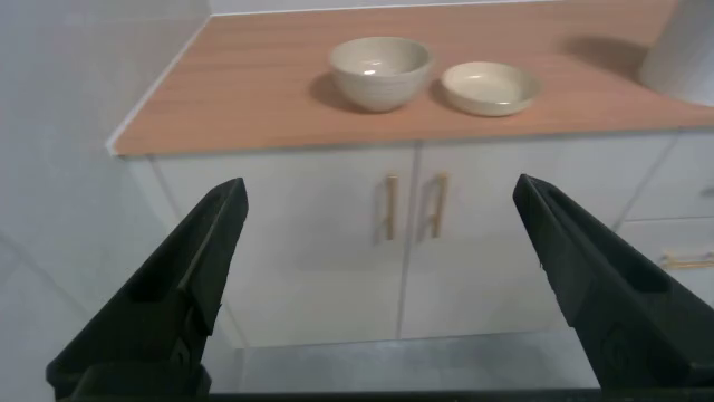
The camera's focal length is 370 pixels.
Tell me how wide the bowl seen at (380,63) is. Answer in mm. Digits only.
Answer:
123
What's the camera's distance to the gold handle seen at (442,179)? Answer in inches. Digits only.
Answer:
21.9
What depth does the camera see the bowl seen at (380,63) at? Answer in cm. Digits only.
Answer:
55.3
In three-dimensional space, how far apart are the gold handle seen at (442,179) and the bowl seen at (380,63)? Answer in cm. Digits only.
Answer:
19.9
